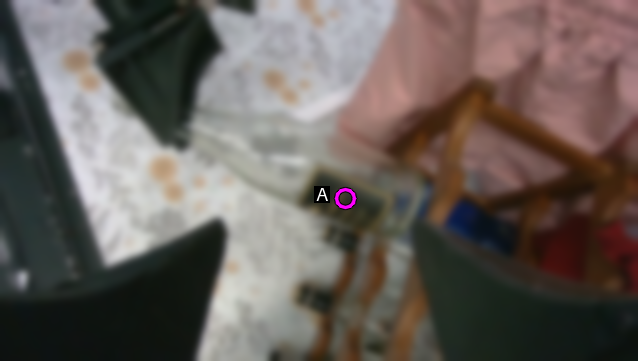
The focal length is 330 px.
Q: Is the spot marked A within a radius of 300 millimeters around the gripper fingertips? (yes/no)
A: Yes.
